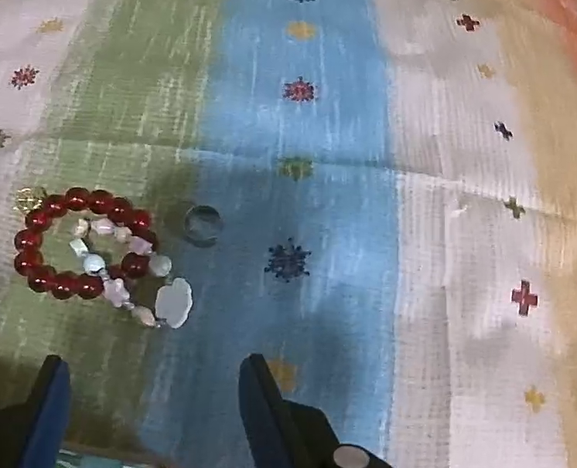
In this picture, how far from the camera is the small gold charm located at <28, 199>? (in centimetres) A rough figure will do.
24
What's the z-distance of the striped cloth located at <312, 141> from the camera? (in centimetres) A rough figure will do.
28
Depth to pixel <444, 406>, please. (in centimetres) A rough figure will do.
21
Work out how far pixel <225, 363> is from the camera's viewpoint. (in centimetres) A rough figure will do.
21
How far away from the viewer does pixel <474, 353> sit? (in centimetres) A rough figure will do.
23
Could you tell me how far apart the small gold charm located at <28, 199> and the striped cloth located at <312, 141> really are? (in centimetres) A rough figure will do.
17
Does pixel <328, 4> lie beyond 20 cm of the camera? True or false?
True.
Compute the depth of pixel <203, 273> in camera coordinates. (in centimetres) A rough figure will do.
23
